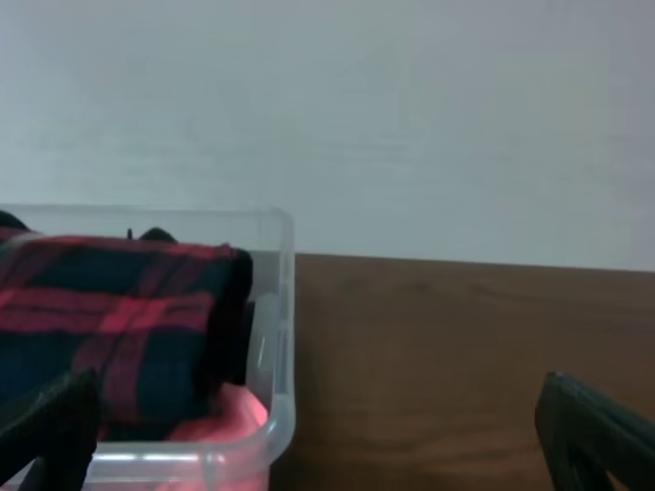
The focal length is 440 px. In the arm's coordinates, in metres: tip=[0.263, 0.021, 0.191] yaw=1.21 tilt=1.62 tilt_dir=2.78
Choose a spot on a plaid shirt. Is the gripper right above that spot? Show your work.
Plaid shirt: at (48, 314)
Spot straight below the gripper: below the image
Error right in the image ≈ -0.126 m
Error up in the image ≈ 0.100 m
Image right, in the arm's axes = (cos(yaw), sin(yaw)) = (cos(1.21), sin(1.21)) = (0.353, 0.936)
Image up, in the arm's axes = (-sin(yaw), cos(yaw)) = (-0.936, 0.353)
Move = error right × image right + error up × image up = -0.126 × (0.353, 0.936) + 0.100 × (-0.936, 0.353) = (-0.138, -0.083) m
New position = tip + move = (0.263, 0.021) + (-0.138, -0.083) = (0.125, -0.062) m
Distance to move = √((-0.138)² + (-0.083)²) = 0.161 m
Lined up (within 0.02 m)? 0.161 ≥ 0.02, so no
